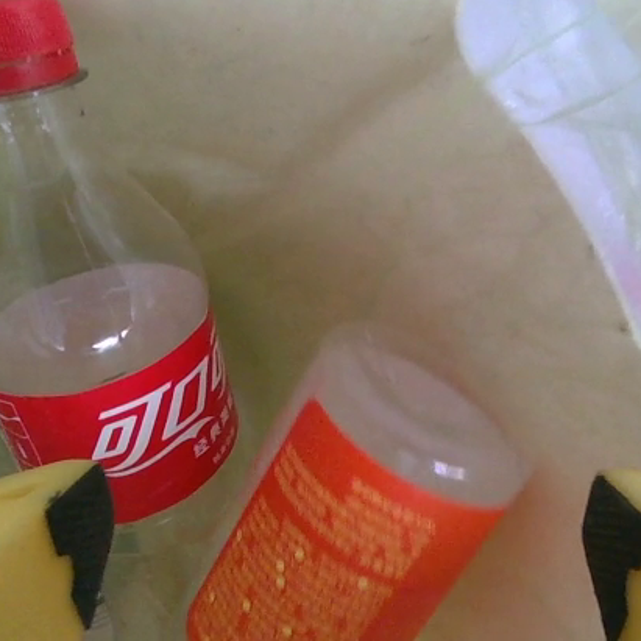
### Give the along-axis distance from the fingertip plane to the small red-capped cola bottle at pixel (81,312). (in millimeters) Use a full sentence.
The approach depth from the fingertips to the small red-capped cola bottle at pixel (81,312) is about 56 millimeters.

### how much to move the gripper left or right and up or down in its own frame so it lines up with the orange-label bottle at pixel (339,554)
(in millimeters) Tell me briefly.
You'd move 2 millimeters to the left and 43 millimeters down.

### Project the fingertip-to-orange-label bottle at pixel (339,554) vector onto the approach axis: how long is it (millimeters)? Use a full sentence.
Depth-wise, along the approach, the orange-label bottle at pixel (339,554) lies in front of the fingers by 25 millimeters.

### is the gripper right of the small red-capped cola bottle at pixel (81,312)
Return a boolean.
True

